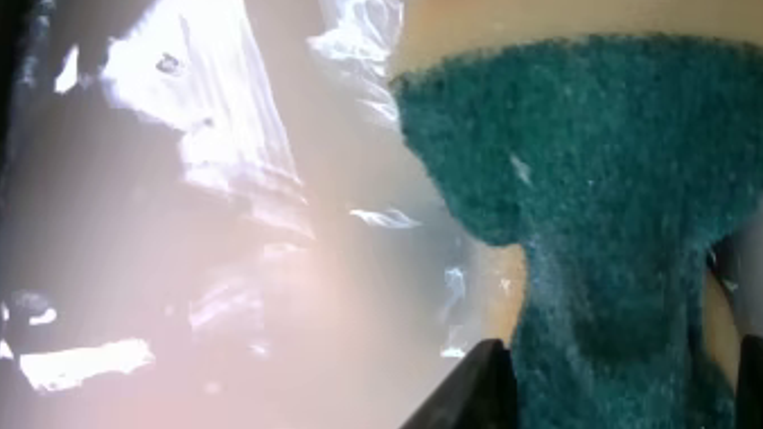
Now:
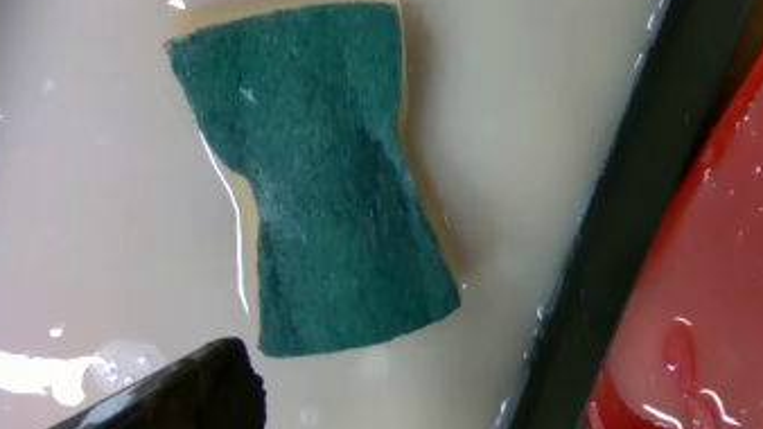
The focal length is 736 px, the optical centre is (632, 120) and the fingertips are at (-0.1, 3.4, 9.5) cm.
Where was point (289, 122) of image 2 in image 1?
[581, 235]
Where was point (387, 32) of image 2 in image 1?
out of view
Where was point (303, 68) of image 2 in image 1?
[621, 154]
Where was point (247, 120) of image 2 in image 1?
[521, 201]
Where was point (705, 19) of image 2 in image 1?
out of view
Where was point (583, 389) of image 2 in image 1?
out of view
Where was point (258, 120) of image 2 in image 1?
[536, 209]
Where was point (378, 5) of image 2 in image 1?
out of view
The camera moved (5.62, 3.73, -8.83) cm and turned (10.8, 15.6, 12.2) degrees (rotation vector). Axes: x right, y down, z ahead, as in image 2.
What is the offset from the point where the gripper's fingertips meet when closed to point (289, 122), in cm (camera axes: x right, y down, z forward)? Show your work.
Match in image 1: (581, 235)
Lens distortion: small
With the camera's turn undone = (581, 235) rotated by (-10.8, -15.6, -12.2) degrees = (408, 426)
Parallax in y = 426 - 122 = 304 px
Pixels from centre = 426 - 120 = 306 px
Depth = (focal length × move down - pixels from centre × move ahead) / parallax = (736 × 3.73 - 306 × (-8.83)) / 304 = (2745.28 - (-2701.98)) / 304 = 5447.26 / 304 = 17.9 cm
Right of the camera = (x - centre x) × depth / focal length = (289 - 632) × 17.9 / 736 = -8.3 cm
Down from the camera = (y - centre y) × depth / focal length = (122 - 120) × 17.9 / 736 = 0.0 cm
From the fingertips = (right, down, depth) - fingertips = (-8.3, 0.0, 17.9) - (-0.1, 3.4, 9.5) = (-8.2, -3.4, 8.4) cm
Between the fingers? no
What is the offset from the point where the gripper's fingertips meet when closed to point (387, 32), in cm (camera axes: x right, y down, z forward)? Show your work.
Match in image 1: out of view, so can't triangulate
Estimated depth ≈ 18.4 cm
Right of the camera = (x - centre x) × depth / focal length = (387 - 632) × 18.4 / 736 = -6.1 cm
Down from the camera = (y - centre y) × depth / focal length = (32 - 120) × 18.4 / 736 = -2.2 cm
From the fingertips = (right, down, depth) - fingertips = (-6.1, -2.2, 18.4) - (-0.1, 3.4, 9.5) = (-6.0, -5.6, 8.9) cm
Between the fingers? no
